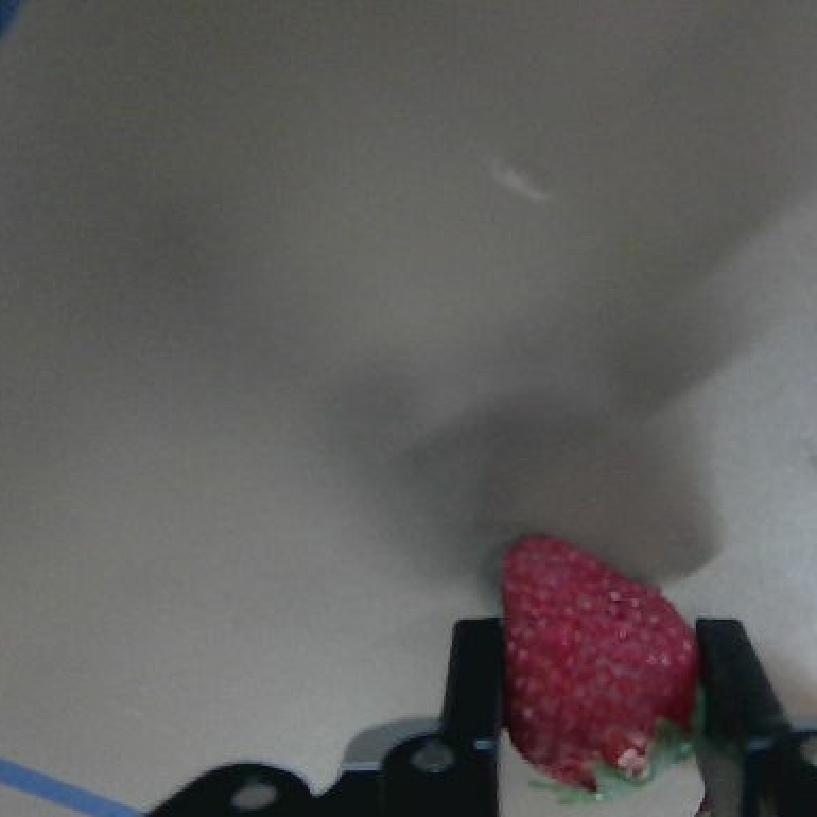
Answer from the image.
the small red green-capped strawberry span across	0.028 m
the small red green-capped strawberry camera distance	0.140 m
